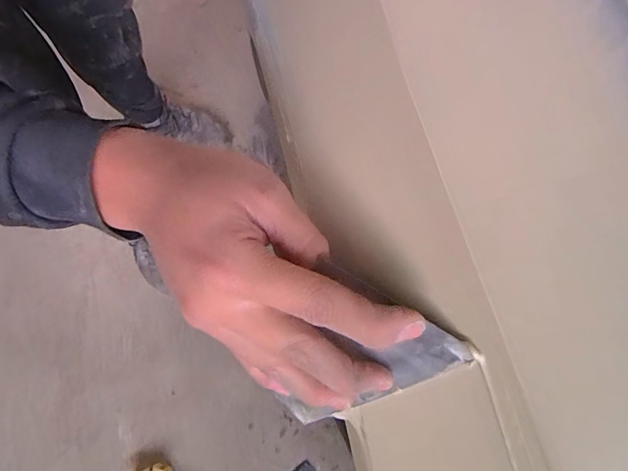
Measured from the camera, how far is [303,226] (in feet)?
0.63

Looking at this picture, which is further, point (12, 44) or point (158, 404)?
point (158, 404)

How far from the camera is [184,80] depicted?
47.55 inches

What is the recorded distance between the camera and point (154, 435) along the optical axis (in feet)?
2.87

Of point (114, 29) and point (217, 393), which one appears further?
point (217, 393)

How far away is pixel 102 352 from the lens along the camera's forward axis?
3.069 feet

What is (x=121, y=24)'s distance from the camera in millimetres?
752

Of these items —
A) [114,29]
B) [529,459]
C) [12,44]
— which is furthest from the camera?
[114,29]

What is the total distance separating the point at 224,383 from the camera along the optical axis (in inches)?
36.83

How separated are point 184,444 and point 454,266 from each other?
0.90m

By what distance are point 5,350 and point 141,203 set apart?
1.04m

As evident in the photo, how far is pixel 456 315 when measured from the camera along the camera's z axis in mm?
175

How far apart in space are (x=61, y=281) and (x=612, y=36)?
1.14 meters

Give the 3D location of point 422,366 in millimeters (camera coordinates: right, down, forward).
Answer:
(50, 61, 188)

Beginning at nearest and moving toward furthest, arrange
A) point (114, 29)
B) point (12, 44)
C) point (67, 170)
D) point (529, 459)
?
point (529, 459) < point (67, 170) < point (12, 44) < point (114, 29)

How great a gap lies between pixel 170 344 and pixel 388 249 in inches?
35.02

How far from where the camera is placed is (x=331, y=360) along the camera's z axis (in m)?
0.18

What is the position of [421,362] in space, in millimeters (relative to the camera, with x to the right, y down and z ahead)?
(50, 59, 187)

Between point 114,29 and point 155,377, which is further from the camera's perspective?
point 155,377

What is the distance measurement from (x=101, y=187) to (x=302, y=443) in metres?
0.86

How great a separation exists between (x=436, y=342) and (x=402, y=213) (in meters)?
0.06

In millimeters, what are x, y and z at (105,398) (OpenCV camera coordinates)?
(-485, 379, 902)

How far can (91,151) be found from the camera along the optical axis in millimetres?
199
